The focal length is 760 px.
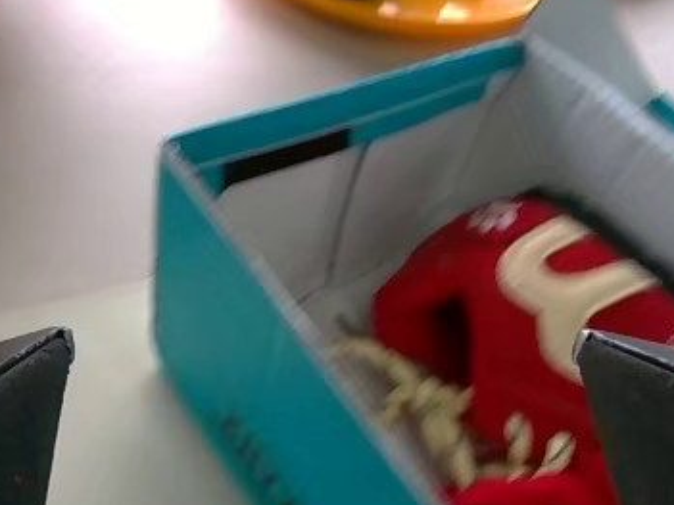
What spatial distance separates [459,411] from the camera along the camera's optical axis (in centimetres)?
22.5

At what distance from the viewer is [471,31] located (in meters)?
0.41

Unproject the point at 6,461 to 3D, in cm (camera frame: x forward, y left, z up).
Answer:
(7.4, 3.4, -2.2)

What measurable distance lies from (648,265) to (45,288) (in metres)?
0.19

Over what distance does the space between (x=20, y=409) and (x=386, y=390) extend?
17.0cm

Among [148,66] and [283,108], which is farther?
[148,66]

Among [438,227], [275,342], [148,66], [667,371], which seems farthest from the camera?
[148,66]

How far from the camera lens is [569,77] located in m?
0.24

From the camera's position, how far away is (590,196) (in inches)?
9.72

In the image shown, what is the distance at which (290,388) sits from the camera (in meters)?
0.17

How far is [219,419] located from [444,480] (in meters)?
0.07

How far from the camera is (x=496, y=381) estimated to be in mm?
219

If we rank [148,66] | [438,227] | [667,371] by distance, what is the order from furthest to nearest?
[148,66] → [438,227] → [667,371]

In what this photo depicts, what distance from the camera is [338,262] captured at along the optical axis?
0.26 meters

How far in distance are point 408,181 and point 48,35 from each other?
0.20 meters

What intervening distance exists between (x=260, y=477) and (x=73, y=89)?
204 millimetres

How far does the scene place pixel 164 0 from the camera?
1.270 feet

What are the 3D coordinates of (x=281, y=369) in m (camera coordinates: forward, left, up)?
(0.168, 0.013, -0.026)

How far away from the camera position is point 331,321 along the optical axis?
0.848 ft

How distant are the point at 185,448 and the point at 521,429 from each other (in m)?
0.10

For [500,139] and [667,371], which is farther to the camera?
[500,139]

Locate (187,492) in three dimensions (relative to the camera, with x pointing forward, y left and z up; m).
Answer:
(0.212, 0.043, -0.069)

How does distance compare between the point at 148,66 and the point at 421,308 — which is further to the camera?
the point at 148,66
